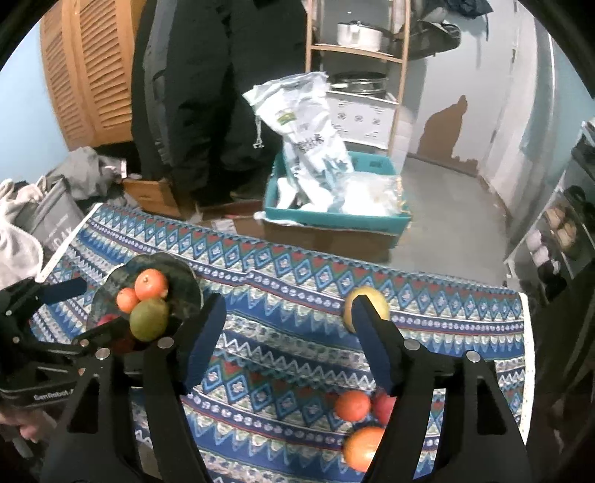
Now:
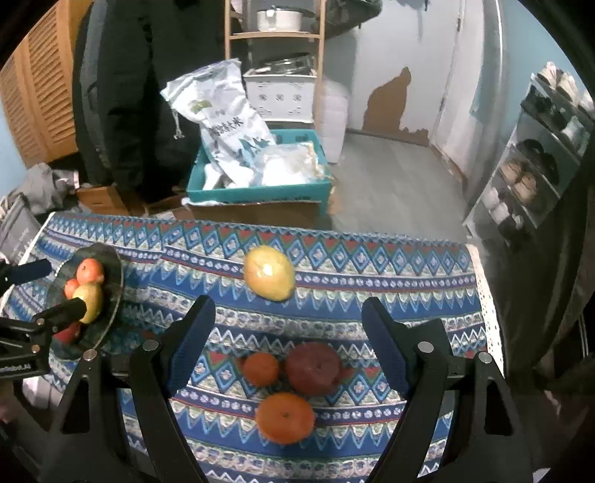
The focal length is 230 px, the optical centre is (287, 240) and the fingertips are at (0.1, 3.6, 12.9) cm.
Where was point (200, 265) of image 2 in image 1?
[291, 296]
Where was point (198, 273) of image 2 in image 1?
[289, 304]
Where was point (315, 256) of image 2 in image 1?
[403, 297]
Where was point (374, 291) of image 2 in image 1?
[447, 333]
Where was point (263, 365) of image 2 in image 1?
[356, 401]
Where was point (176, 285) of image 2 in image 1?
[265, 316]
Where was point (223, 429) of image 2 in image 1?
[304, 460]
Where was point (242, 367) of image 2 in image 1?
[330, 402]
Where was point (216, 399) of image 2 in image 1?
[301, 433]
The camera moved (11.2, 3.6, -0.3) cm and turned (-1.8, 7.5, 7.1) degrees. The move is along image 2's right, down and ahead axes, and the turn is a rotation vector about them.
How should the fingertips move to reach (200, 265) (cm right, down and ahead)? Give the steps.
Match in image 1: (291, 296)
Lens distortion: too large to triangulate
Depth ≈ 35.3 cm
Right of the camera ≈ -14.2 cm
Down from the camera ≈ 4.1 cm
From the fingertips = (right, down, depth) - fingertips = (-14.2, 4.1, 35.3) - (0.1, 3.6, 12.9) = (-14.3, 0.5, 22.4) cm
If I closed now, would that point be between the fingertips? no
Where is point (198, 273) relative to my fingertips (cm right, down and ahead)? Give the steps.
Match in image 1: (289, 304)
Lens distortion: too large to triangulate
Depth ≈ 34.5 cm
Right of the camera ≈ -14.3 cm
Down from the camera ≈ 5.2 cm
From the fingertips = (right, down, depth) - fingertips = (-14.3, 5.2, 34.5) - (0.1, 3.6, 12.9) = (-14.4, 1.6, 21.6) cm
If I closed now, would that point be between the fingertips? no
